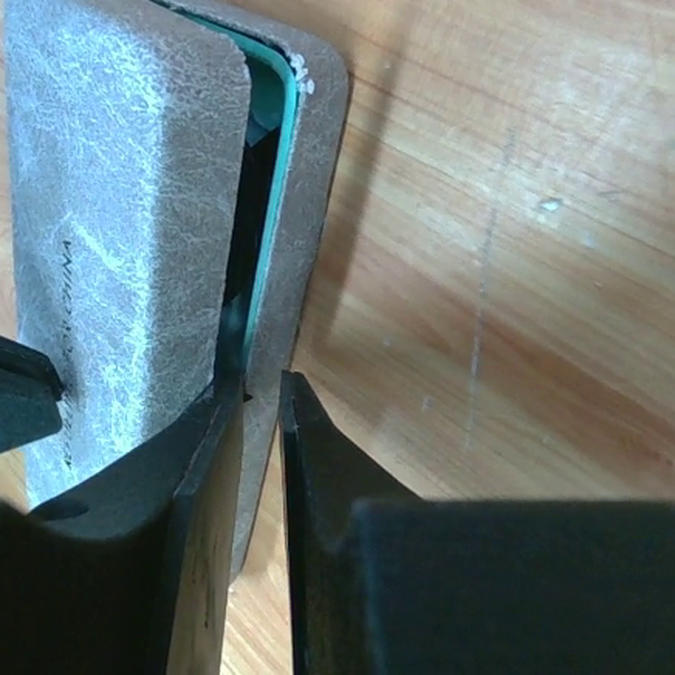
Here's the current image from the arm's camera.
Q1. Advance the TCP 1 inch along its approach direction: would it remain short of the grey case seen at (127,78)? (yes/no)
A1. no

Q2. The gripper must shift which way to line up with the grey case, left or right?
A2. left

